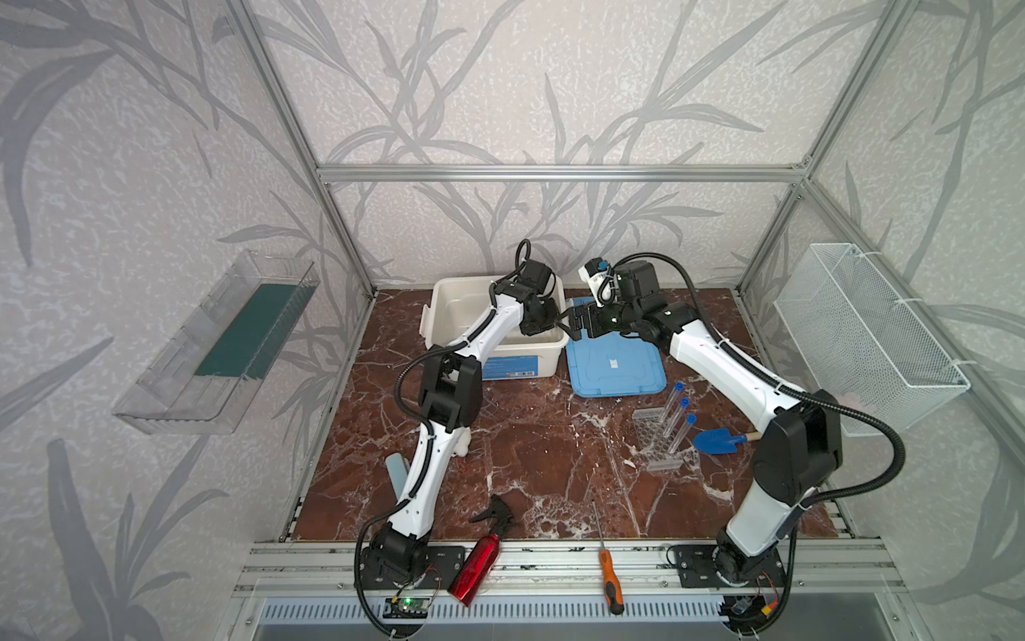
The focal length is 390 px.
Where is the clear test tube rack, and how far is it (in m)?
(652, 444), 0.916 m
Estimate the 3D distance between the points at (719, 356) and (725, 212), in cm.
69.8
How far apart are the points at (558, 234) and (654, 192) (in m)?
0.284
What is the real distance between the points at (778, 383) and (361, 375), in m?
0.946
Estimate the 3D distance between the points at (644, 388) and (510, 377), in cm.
34.5
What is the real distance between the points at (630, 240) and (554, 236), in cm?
22.3
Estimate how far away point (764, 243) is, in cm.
112.5
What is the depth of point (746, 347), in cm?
109.9
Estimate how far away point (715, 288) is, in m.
1.257
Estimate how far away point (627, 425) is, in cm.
94.7
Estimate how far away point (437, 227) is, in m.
1.108
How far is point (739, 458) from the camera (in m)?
0.897
